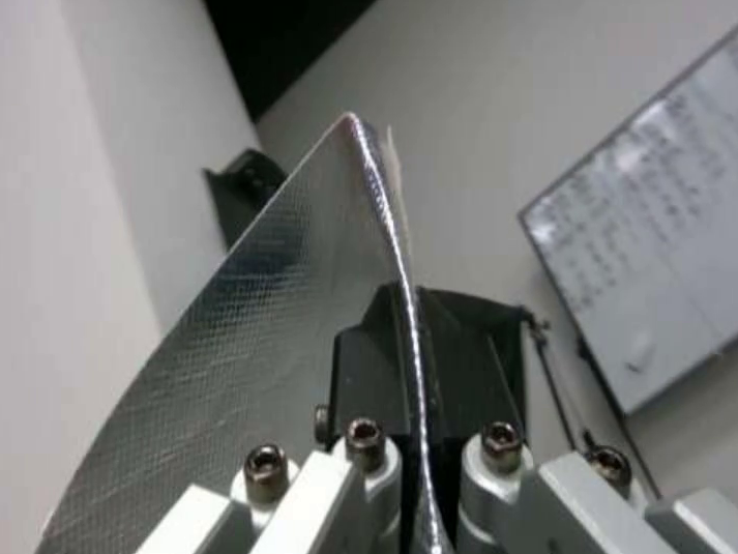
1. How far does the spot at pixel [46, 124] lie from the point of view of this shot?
114.8cm.
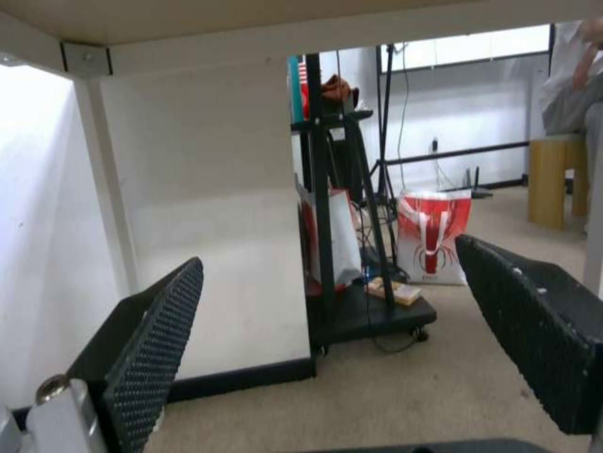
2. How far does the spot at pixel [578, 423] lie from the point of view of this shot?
6.6cm.
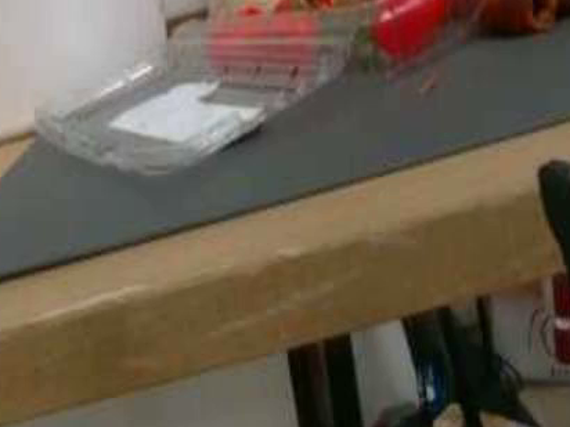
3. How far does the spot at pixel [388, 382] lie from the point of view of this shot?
119.6cm.
